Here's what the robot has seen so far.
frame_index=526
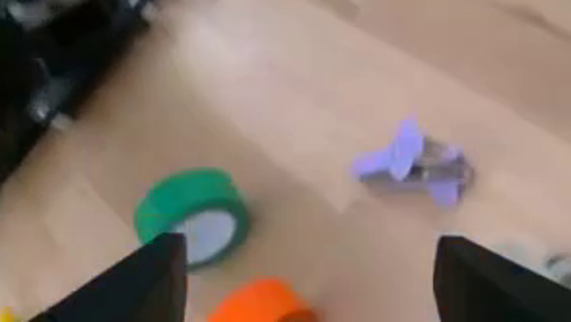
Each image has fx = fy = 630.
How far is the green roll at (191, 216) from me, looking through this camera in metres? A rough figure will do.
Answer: 0.32
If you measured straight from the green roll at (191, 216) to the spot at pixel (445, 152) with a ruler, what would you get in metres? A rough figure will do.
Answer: 0.13
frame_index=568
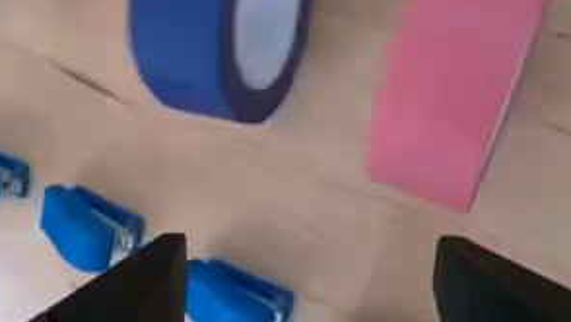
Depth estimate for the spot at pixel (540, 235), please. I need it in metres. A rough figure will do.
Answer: 0.18
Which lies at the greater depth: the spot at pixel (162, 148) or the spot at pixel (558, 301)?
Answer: spot at pixel (162, 148)
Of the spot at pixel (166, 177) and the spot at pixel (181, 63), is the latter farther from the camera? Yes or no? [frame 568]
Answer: No.
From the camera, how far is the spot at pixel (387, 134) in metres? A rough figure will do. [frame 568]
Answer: 0.13
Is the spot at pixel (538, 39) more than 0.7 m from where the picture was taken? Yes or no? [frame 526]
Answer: No.
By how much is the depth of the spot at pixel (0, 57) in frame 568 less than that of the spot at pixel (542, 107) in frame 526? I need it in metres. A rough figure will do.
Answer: 0.07
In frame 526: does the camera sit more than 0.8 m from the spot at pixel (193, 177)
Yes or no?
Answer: No.
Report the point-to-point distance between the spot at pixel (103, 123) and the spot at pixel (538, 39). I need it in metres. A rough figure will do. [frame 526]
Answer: 0.29
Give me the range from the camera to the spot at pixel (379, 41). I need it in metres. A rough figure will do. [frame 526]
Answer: 0.37
